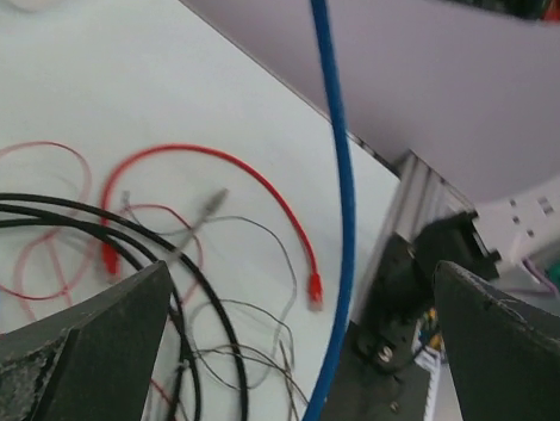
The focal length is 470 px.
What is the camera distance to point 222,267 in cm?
46.9

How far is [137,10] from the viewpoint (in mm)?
630

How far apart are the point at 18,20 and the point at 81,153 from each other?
0.592 ft

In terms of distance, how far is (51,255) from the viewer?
38.9 centimetres

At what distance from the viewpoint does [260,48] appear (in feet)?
2.559

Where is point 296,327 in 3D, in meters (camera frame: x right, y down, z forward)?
(0.017, 0.119, 0.473)

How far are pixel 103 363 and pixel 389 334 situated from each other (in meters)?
0.452

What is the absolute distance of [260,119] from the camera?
633 mm

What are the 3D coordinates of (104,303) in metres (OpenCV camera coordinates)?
(-0.041, 0.022, 0.109)

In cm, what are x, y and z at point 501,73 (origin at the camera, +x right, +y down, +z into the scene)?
(32.1, -19.9, 65.9)

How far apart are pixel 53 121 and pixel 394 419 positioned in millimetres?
451

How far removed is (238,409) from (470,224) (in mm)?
279

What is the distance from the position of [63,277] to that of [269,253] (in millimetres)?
207

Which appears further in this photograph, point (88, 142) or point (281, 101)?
point (281, 101)

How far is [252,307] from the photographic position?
0.451m

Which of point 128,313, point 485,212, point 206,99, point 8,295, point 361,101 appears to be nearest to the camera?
point 128,313

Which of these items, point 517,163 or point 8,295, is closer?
point 8,295

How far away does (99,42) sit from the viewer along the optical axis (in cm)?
55.9

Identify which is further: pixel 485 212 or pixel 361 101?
pixel 361 101

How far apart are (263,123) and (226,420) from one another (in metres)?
0.383

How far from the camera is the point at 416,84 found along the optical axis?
0.716 meters

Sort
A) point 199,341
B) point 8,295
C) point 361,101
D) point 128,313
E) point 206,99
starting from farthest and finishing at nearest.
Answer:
point 361,101, point 206,99, point 199,341, point 8,295, point 128,313

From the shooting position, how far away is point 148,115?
534mm
